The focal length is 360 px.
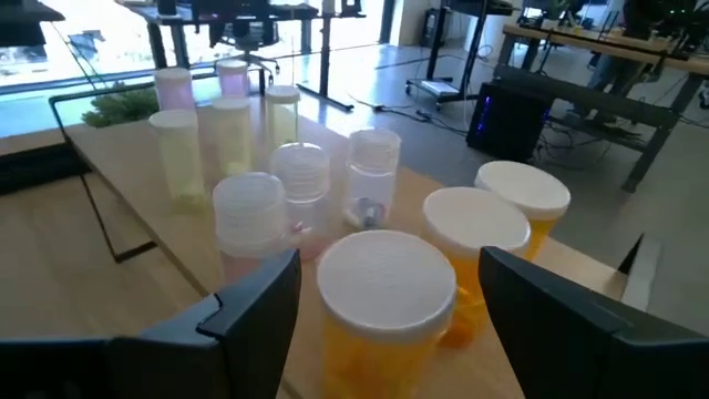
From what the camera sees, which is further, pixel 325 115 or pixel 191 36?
pixel 191 36

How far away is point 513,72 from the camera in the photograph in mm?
2583

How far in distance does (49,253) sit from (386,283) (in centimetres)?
44.0

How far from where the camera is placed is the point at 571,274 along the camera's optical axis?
22.6 centimetres

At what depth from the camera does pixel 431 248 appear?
0.121 meters

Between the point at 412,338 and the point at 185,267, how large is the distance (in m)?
0.150

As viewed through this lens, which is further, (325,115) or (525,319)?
(325,115)

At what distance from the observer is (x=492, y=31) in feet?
10.580

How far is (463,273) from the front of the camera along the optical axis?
14.9 centimetres

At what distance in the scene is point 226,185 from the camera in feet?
0.525

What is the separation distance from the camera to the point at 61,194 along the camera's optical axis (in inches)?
18.32

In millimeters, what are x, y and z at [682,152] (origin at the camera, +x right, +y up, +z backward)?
(2752, 408, -3030)

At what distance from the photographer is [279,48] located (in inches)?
148.28

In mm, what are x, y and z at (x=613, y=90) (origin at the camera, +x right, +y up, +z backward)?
(1877, 817, -2639)

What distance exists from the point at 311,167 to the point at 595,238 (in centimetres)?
218.6

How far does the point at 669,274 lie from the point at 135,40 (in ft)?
13.412

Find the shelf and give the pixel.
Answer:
(99,177)

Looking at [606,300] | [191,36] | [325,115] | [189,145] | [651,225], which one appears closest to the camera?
[606,300]
